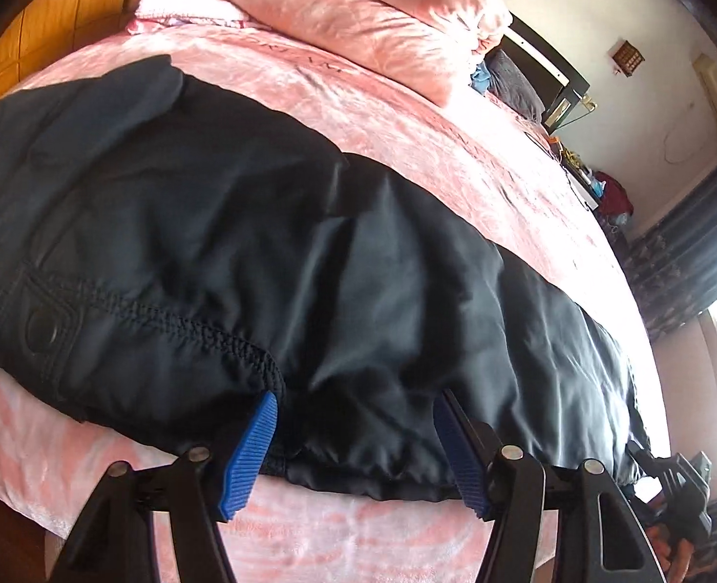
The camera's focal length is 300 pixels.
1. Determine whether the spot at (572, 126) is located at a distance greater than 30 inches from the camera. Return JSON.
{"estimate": true}
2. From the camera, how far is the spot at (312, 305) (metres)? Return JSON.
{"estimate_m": 0.135}
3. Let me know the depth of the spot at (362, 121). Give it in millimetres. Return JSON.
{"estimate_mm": 315}
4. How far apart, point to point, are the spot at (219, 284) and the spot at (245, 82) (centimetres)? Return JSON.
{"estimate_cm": 29.2}
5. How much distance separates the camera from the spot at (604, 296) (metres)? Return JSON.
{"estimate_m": 0.445}
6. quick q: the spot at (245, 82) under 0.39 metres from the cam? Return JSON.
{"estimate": true}
